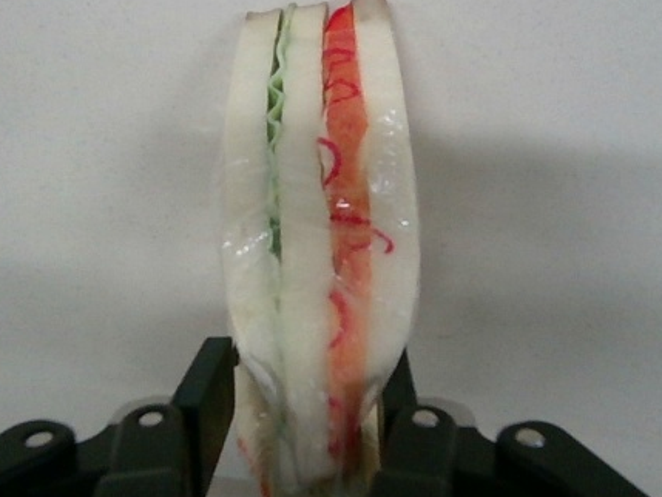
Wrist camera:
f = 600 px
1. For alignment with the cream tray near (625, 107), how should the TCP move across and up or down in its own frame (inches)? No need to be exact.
Right by 4 inches, then up by 3 inches
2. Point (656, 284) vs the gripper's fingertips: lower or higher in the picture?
Higher
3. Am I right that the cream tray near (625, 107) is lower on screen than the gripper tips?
No
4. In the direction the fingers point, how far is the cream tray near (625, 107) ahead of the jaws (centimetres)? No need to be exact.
Approximately 5 centimetres
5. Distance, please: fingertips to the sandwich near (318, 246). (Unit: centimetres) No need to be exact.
Approximately 4 centimetres
